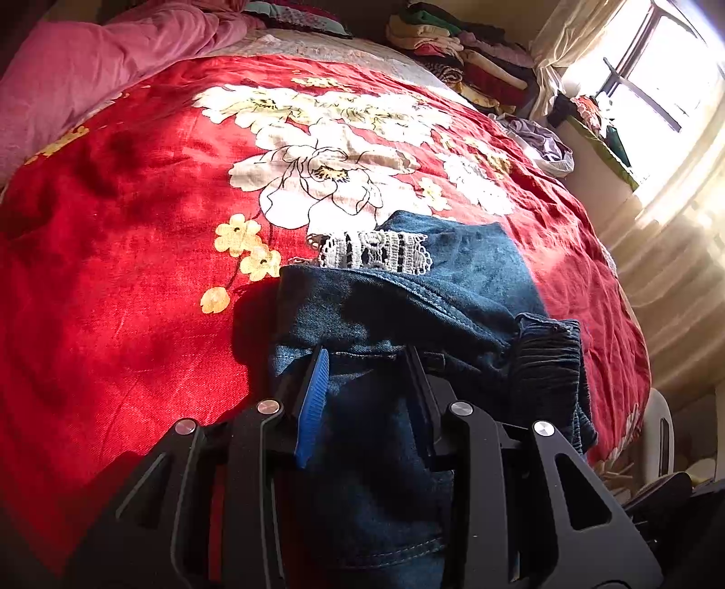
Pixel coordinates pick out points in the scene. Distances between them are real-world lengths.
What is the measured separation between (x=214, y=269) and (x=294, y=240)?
5.1 cm

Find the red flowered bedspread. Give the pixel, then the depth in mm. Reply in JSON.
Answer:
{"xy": [135, 253], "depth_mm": 124}

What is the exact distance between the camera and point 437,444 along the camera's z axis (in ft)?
0.21

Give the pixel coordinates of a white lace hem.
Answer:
[373, 250]

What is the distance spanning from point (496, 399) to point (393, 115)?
354 mm

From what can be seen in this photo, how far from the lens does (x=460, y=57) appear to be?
1.13m

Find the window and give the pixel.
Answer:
(656, 76)

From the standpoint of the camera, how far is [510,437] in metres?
0.07

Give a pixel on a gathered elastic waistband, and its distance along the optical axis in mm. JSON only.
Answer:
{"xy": [546, 362], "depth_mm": 106}

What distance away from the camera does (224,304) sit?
5.05 inches

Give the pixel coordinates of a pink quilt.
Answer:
(91, 73)

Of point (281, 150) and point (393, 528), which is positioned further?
point (281, 150)

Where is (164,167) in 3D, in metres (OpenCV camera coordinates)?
(-0.145, -0.089, 0.153)

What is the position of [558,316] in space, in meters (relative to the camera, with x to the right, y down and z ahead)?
(0.183, 0.026, 0.211)

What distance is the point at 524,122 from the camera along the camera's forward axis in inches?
50.43

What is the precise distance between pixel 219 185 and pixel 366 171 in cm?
12.0

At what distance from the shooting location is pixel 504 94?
1268 millimetres

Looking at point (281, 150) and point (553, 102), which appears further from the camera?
point (553, 102)

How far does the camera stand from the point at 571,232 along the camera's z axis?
31.2 cm

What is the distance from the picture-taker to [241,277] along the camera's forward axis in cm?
13.9

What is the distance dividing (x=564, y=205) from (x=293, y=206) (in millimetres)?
428

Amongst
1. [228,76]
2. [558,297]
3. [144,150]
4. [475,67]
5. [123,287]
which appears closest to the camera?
[123,287]
